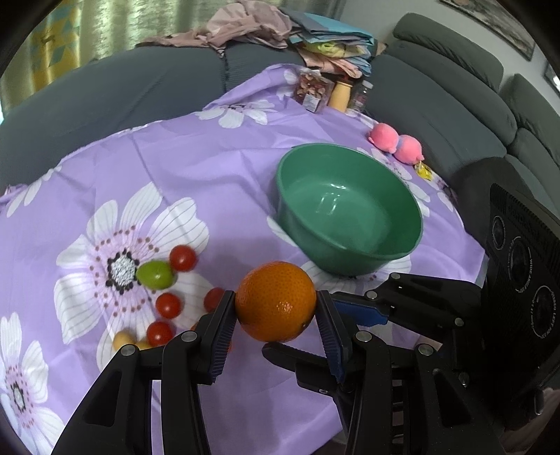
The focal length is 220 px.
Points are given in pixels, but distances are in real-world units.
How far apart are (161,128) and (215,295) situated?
0.411 metres

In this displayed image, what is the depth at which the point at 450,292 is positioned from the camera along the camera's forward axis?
10.5 cm

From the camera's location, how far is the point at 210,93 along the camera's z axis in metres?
0.481

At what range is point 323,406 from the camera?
0.149 meters

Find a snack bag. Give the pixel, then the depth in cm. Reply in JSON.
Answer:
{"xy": [313, 89], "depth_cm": 52.1}

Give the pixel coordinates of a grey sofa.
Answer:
(455, 104)

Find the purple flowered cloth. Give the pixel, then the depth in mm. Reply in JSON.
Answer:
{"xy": [209, 168], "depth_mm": 325}

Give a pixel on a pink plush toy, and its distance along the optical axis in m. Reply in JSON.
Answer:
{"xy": [393, 141], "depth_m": 0.510}

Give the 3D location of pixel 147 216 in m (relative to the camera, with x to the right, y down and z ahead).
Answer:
(-0.162, -0.028, 0.229)

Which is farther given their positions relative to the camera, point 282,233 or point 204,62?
point 204,62

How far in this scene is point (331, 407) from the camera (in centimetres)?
14.9

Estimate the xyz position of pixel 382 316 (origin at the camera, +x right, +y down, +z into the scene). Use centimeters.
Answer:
(6.0, 4.4, 11.0)

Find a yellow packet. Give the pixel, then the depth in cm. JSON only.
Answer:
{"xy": [424, 172], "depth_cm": 56.2}

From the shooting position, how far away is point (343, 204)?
1.123 feet

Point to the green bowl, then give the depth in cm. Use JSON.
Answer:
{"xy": [350, 207], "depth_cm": 34.3}

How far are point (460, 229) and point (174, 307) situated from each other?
68.7 centimetres

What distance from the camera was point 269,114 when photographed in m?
0.460

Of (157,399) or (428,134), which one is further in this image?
(428,134)

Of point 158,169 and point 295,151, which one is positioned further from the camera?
point 158,169

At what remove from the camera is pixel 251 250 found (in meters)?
0.246

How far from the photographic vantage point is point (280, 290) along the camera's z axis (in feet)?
0.330

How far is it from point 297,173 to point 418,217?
0.613 feet

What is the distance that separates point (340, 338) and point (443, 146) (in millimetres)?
787
